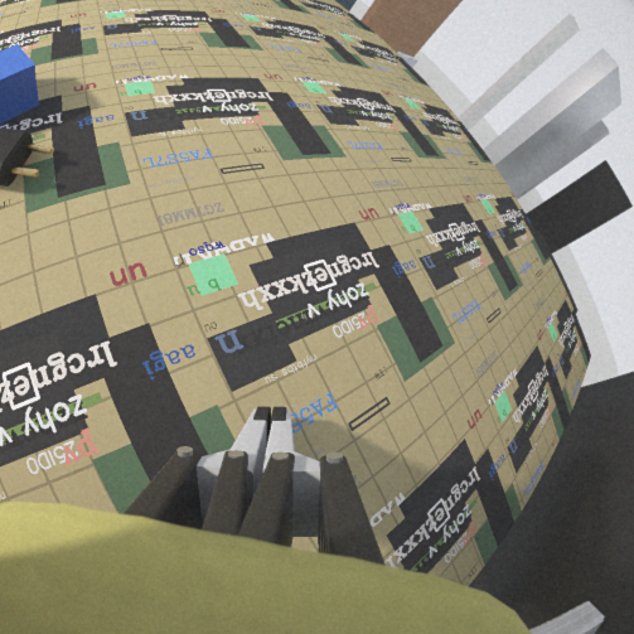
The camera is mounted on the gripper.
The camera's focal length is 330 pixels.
**Question:** What's the remaining forward stroke to the spot at pixel (39, 43)? (in centimetres)
**Answer:** 3.0 cm

**Question:** What's the remaining forward stroke to the spot at pixel (76, 57)? (in centimetres)
**Answer:** 4.1 cm

**Question:** What's the remaining forward stroke to the spot at pixel (517, 374)? (in centimetres)
**Answer:** 11.2 cm

**Question:** Which way must you shift to be aligned with the block: left or right?
**Answer:** left

